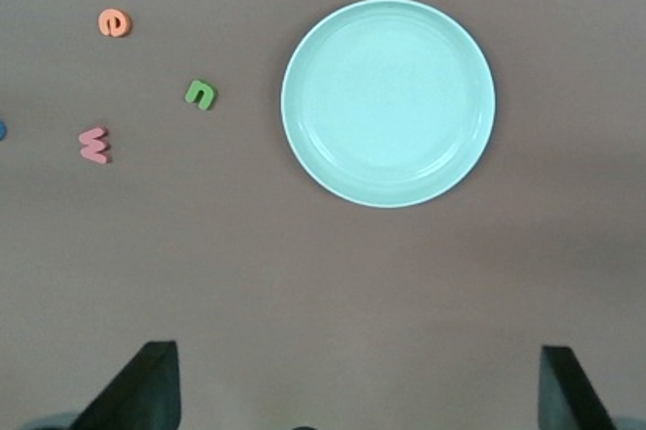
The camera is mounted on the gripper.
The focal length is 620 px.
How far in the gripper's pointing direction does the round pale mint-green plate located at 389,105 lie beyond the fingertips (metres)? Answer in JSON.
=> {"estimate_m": 0.433}
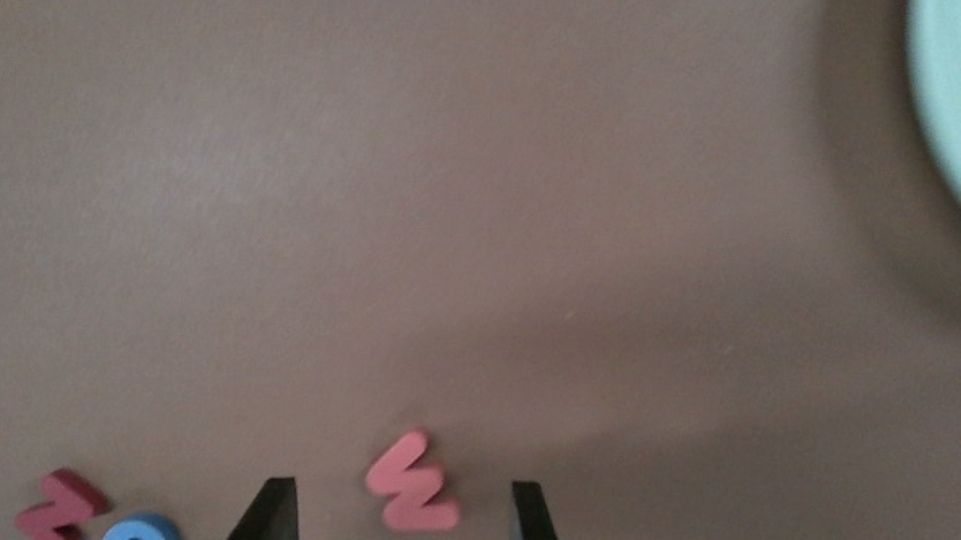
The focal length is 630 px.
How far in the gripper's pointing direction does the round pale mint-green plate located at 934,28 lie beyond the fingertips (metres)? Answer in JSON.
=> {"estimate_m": 0.038}
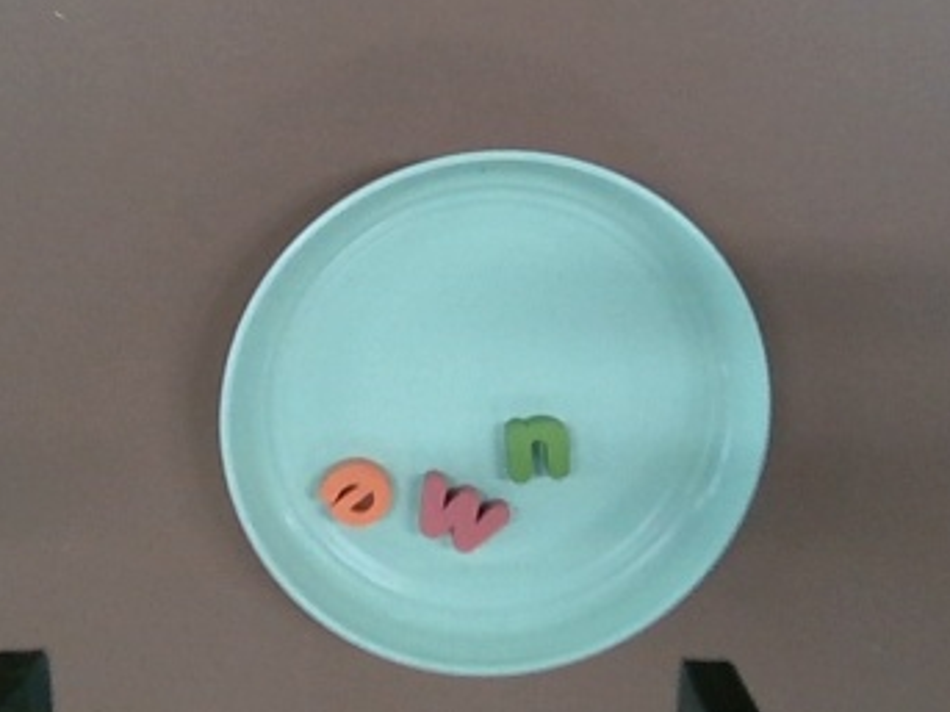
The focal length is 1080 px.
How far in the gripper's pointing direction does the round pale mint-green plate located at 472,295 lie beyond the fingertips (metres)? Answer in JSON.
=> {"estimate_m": 0.234}
